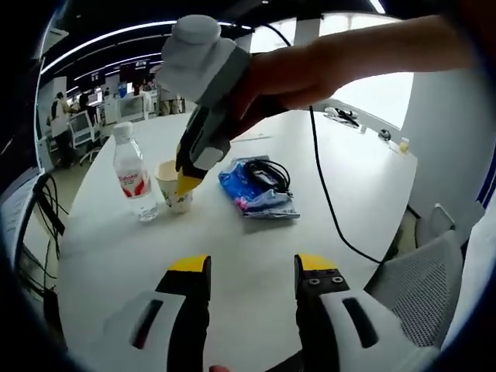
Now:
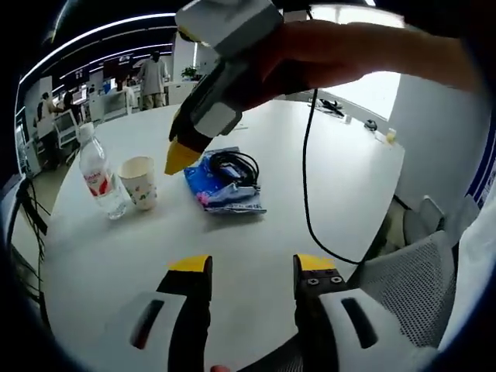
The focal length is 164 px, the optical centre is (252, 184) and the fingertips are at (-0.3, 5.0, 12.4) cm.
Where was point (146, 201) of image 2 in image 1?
[182, 204]
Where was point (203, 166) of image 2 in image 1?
[237, 173]
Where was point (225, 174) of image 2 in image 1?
[260, 181]
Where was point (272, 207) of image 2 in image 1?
[304, 212]
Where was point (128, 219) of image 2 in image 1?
[161, 221]
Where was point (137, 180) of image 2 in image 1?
[174, 183]
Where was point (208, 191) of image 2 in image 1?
[246, 196]
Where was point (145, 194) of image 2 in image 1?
[183, 197]
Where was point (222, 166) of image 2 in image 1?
[256, 173]
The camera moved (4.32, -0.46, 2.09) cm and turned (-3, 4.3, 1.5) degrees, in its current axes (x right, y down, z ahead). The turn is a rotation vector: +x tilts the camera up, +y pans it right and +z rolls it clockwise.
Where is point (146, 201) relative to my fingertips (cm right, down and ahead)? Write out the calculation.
In image 1: (182, 204)
Lens distortion: too large to triangulate
Estimated depth ~ 24.2 cm
Right of the camera ~ -18.7 cm
Down from the camera ~ 3.0 cm
From the fingertips = (right, down, depth) - fingertips = (-18.7, 3.0, 24.2) - (-0.3, 5.0, 12.4) = (-18.4, -2.0, 11.8) cm
Would the fingertips close on that exact spot? no
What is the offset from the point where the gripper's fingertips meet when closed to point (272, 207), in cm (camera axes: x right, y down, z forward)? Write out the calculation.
In image 1: (304, 212)
Lens distortion: too large to triangulate
Estimated depth ~ 30.6 cm
Right of the camera = (x - centre x) * depth / focal length = (272 - 252) * 30.6 / 164 = 3.7 cm
Down from the camera = (y - centre y) * depth / focal length = (207 - 184) * 30.6 / 164 = 4.3 cm
From the fingertips = (right, down, depth) - fingertips = (3.7, 4.3, 30.6) - (-0.3, 5.0, 12.4) = (4.0, -0.7, 18.2) cm
Would the fingertips close on that exact spot? no
